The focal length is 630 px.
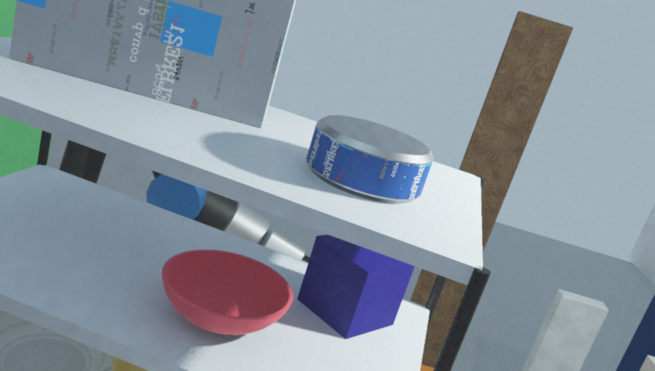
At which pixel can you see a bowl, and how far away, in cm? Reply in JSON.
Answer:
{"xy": [225, 291], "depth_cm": 51.5}

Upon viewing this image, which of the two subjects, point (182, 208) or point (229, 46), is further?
point (182, 208)

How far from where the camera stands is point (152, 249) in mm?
557

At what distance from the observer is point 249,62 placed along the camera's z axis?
486 millimetres

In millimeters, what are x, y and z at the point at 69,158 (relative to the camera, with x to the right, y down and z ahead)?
(-366, -38, 898)

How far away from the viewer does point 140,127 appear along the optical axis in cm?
41.8

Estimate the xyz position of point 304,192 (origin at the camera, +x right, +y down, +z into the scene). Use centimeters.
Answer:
(-1.4, 0.4, 39.2)

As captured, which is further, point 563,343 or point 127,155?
point 563,343

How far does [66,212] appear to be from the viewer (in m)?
0.57

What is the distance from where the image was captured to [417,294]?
275.2cm

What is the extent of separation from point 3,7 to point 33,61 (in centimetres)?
138.1

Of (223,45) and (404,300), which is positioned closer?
(223,45)

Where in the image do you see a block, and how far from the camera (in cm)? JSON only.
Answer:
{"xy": [353, 286], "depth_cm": 50.2}

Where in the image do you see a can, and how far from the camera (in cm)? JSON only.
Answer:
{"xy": [368, 159], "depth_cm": 40.2}

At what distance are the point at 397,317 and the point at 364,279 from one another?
9.5 cm

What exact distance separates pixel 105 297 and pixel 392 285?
225 millimetres

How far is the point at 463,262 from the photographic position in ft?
1.17

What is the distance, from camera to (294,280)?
1.896 feet

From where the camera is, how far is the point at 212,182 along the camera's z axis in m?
0.38

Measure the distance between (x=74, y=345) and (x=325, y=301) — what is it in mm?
265
